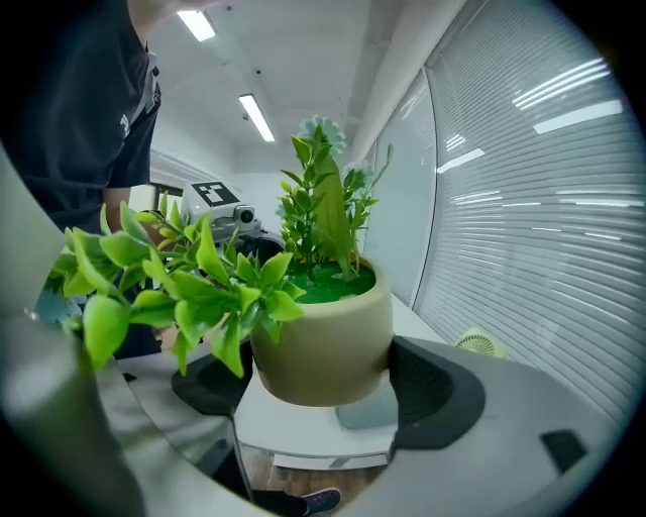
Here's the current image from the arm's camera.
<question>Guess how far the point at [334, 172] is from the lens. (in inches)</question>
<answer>It's roughly 4.1 inches from the lens.</answer>
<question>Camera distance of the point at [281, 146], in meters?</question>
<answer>2.328 meters from the camera.</answer>
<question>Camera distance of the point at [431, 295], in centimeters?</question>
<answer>That's 51.6 centimeters.</answer>
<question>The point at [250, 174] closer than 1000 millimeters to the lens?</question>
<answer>No.</answer>
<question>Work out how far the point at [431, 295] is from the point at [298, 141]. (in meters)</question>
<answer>About 0.649 meters, straight-line.</answer>
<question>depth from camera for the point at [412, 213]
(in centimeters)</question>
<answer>Looks like 72.1 centimeters.</answer>
